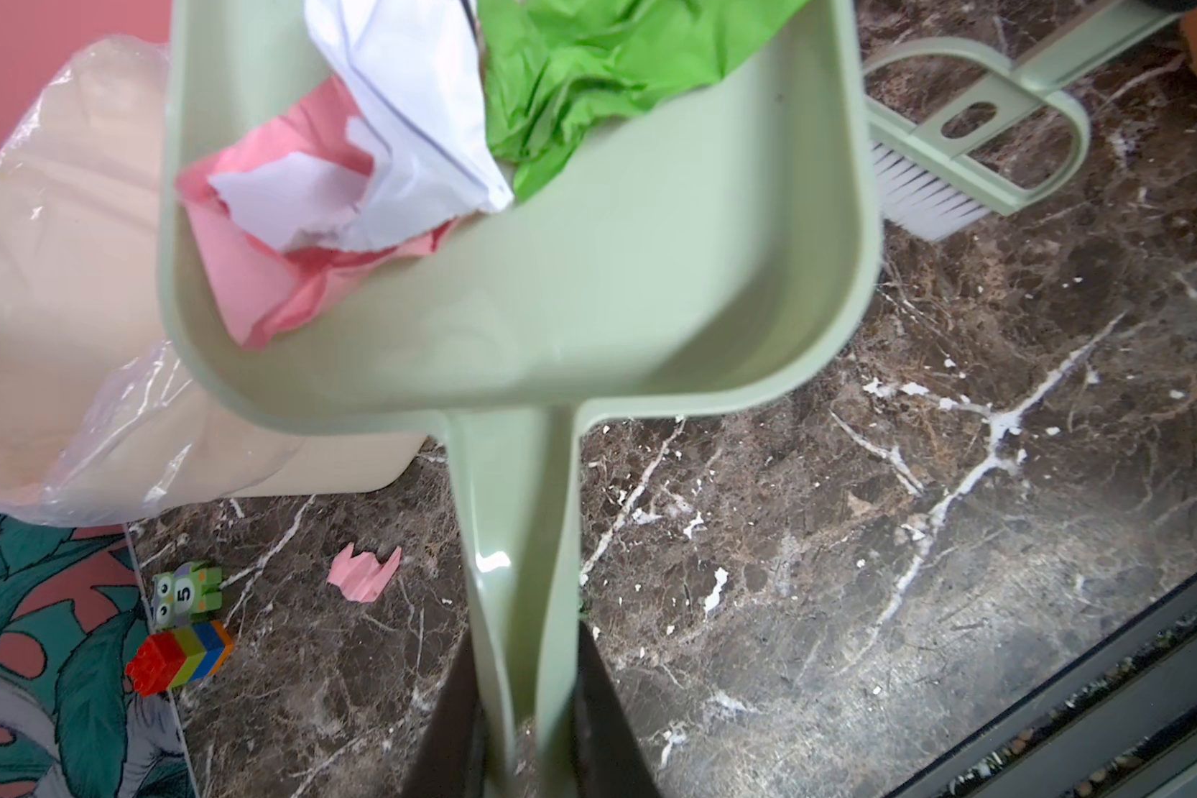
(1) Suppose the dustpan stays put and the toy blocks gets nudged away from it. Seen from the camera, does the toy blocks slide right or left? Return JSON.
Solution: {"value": "left"}
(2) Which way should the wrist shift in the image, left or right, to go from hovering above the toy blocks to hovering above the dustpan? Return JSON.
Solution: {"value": "right"}
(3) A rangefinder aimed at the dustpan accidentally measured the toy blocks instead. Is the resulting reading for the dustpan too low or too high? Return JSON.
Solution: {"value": "too high"}
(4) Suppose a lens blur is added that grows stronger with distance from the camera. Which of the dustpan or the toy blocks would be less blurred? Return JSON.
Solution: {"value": "the dustpan"}
